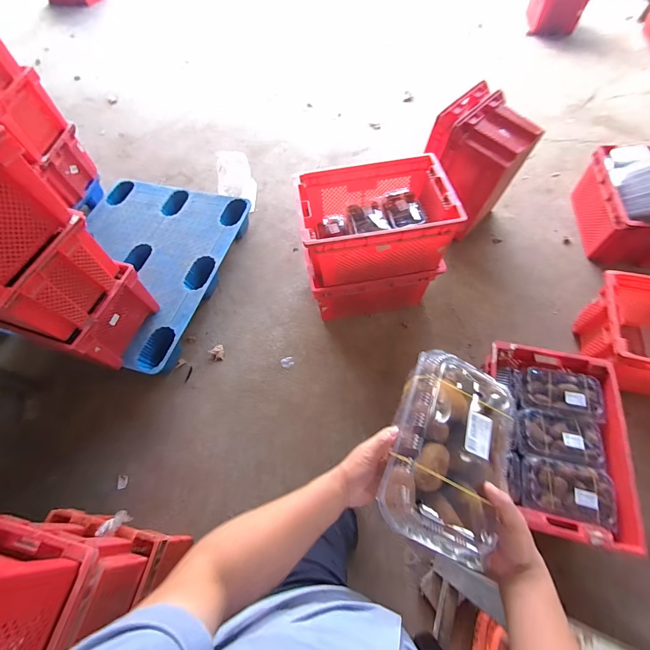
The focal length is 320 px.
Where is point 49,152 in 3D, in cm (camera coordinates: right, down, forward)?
(-167.1, -104.7, 193.0)

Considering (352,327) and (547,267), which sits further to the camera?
(547,267)

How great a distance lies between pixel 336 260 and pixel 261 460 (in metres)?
0.929

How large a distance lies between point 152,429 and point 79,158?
73.65 inches

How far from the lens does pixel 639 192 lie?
1464 mm

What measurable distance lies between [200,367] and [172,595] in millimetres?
1375

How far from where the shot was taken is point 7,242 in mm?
1009

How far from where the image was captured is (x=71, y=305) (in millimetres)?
1191

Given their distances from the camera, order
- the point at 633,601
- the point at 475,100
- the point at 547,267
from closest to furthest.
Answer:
the point at 633,601
the point at 475,100
the point at 547,267

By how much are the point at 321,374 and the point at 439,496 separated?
3.701 ft

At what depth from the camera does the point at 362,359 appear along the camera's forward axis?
1574 mm

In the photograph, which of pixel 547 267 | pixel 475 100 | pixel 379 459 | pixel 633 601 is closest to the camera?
pixel 379 459

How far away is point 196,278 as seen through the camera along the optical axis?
171.2 cm

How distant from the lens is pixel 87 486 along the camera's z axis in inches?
58.34

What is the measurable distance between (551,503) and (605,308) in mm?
826

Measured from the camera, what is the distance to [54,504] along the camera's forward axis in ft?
4.692

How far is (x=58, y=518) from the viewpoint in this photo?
45.18 inches

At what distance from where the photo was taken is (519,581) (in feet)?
1.345

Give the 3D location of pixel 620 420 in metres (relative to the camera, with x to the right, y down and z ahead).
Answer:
(1.030, 0.334, 1.107)

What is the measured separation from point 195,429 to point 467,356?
1.365 metres

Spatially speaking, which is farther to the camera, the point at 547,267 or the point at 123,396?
the point at 547,267

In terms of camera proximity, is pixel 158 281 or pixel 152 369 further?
pixel 158 281

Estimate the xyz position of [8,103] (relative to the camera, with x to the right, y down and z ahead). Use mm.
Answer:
(-1785, -1248, 1792)
